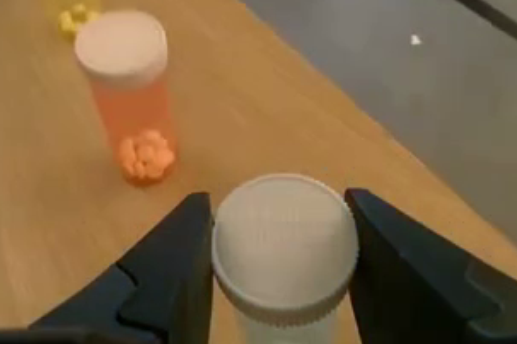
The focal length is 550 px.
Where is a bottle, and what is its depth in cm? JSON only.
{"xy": [121, 50], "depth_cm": 15.8}
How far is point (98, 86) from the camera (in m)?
0.16
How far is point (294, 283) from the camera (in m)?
0.09
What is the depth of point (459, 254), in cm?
7.7
